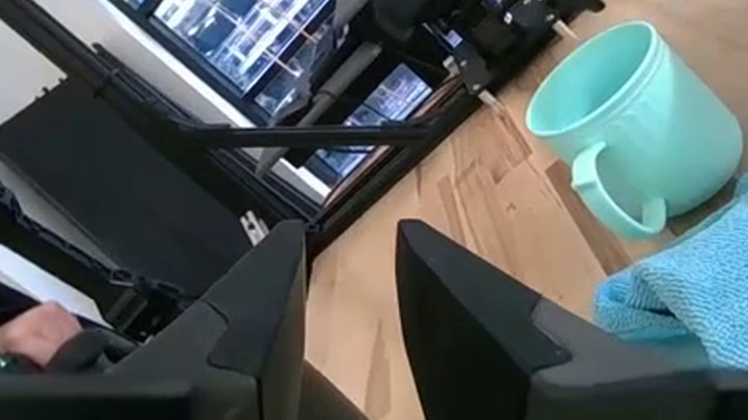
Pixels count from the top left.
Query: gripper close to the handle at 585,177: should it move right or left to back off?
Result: Left
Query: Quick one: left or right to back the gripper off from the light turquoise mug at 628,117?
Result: Left
